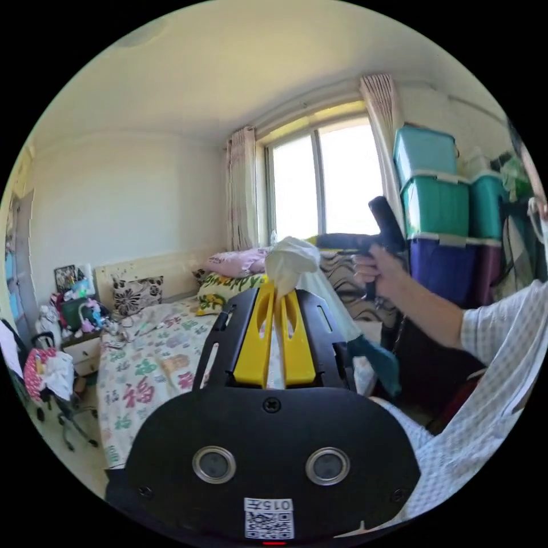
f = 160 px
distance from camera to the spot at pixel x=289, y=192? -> Estimated at 224.2 cm.
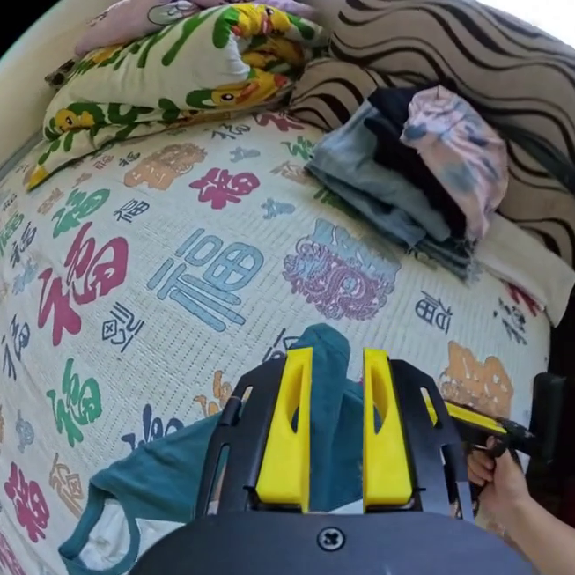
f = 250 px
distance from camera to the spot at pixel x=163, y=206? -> Estimated at 51.6 cm.
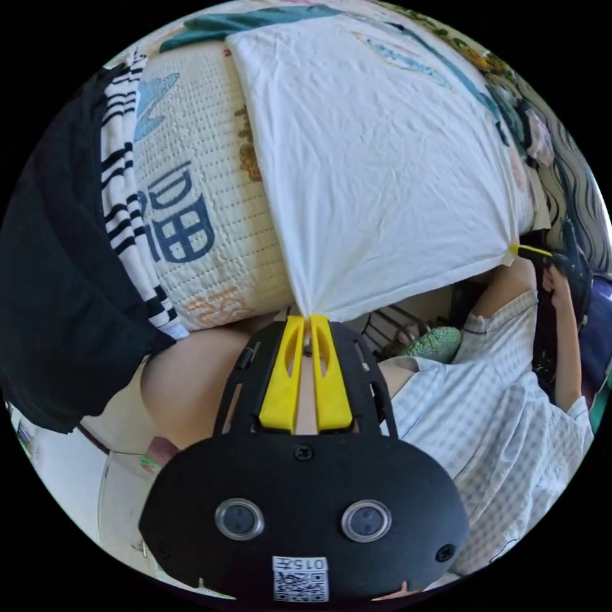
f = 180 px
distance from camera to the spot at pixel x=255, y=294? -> Estimated at 19.7 cm.
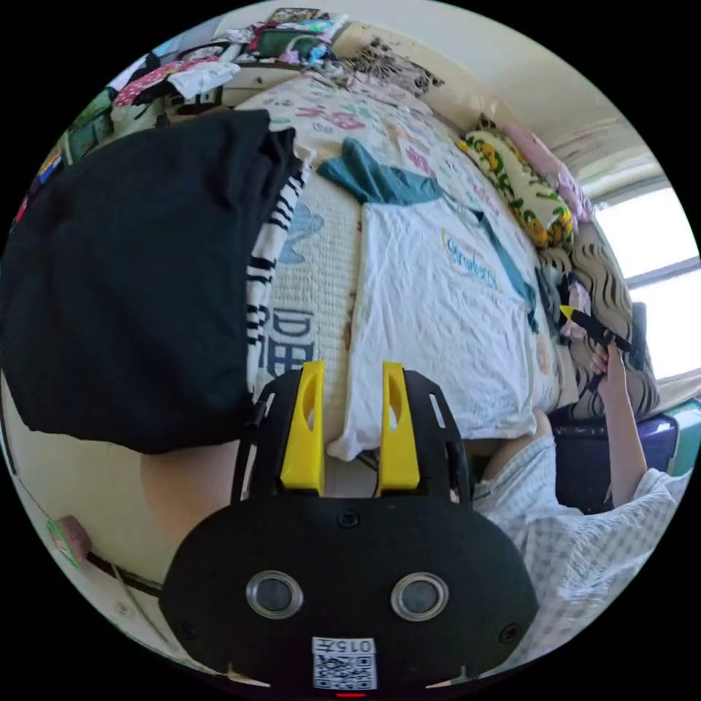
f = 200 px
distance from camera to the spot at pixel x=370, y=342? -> Estimated at 30.2 cm.
